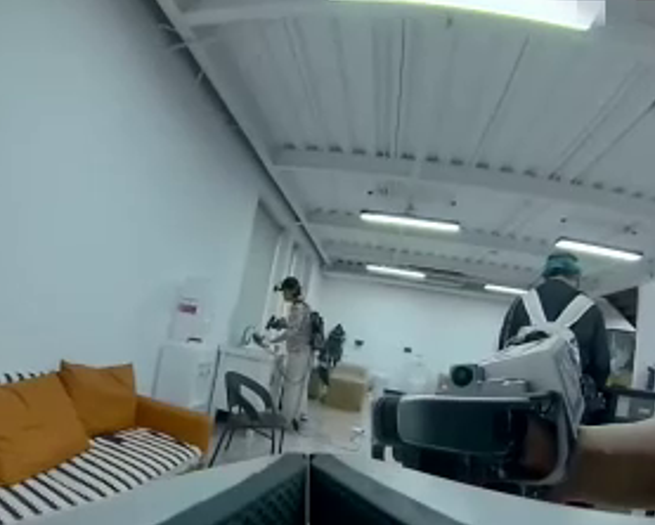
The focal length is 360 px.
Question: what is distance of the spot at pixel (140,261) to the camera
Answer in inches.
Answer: 76 inches

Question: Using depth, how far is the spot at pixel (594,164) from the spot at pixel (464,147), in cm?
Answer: 113 centimeters

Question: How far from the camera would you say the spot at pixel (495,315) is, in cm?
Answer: 445 centimeters

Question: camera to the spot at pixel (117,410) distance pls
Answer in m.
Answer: 1.46 meters

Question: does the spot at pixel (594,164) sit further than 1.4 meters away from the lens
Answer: yes

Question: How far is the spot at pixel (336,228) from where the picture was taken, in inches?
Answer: 176 inches

